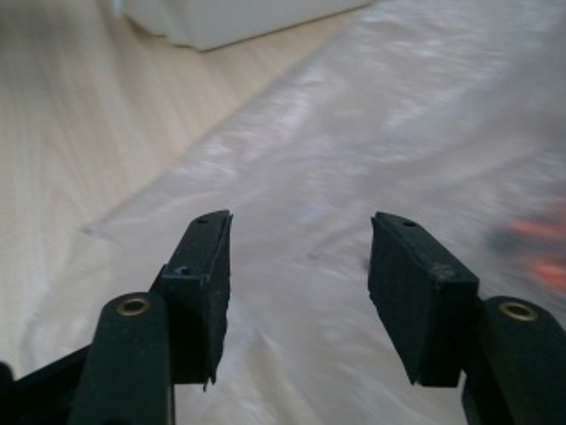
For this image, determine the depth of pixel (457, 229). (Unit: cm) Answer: approx. 20.2 centimeters
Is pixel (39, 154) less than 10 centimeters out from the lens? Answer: no
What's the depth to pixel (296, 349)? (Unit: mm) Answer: approx. 169 millimeters
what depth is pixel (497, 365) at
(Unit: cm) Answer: approx. 6.1 centimeters
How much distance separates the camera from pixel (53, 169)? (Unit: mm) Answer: approx. 219 millimeters
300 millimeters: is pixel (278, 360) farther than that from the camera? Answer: no
